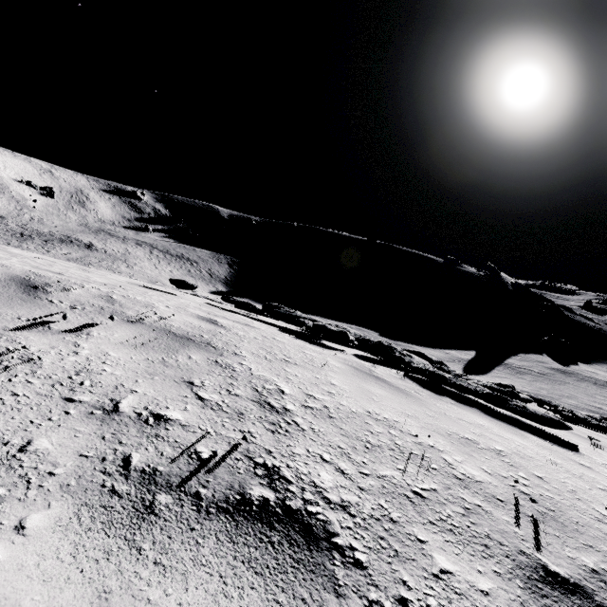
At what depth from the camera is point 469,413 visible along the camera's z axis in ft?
12.7

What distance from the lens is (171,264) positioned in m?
71.1

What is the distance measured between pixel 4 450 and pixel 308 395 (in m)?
1.92

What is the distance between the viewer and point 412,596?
112 cm

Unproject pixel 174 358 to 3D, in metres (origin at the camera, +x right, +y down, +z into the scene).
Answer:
(-1.09, 0.46, 2.56)

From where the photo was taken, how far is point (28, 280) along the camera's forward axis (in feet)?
11.1

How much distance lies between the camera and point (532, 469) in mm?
2596

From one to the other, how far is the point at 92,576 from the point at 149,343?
2.01 metres

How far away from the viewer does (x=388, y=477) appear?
1.82m

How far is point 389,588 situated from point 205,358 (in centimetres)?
210

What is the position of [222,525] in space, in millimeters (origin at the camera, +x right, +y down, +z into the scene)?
(-311, 854, 1165)

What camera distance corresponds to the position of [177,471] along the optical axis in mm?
1358

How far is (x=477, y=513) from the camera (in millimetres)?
1747

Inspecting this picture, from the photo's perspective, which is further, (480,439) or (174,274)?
(174,274)

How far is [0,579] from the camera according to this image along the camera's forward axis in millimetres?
808

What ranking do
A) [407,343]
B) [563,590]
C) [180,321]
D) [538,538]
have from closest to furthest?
[563,590], [538,538], [180,321], [407,343]

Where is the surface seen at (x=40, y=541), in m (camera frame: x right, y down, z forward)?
(-0.80, 0.72, 0.92)

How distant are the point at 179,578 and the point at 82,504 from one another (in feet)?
1.46

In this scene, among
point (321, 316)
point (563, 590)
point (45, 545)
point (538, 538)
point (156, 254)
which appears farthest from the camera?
point (156, 254)

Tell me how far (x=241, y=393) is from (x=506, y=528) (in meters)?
1.82

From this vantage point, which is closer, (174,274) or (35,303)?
(35,303)

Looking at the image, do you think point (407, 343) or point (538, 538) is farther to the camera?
point (407, 343)

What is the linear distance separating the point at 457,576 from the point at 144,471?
4.58ft
